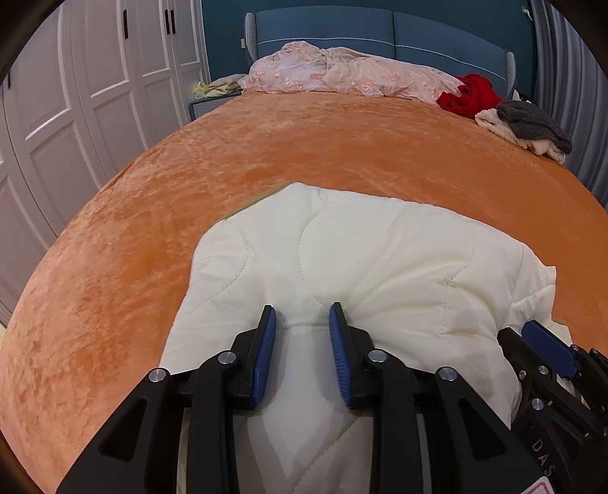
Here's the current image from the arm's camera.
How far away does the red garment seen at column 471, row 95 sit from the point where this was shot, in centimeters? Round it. Its depth is about 74 cm.
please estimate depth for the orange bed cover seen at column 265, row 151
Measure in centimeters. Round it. 38 cm or so.
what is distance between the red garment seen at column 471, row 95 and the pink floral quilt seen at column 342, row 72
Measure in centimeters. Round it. They're about 67 cm apart.
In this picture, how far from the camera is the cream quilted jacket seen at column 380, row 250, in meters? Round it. Somewhere near 0.12 m.
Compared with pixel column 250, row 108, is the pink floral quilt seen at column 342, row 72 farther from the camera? yes
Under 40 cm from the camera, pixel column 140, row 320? yes
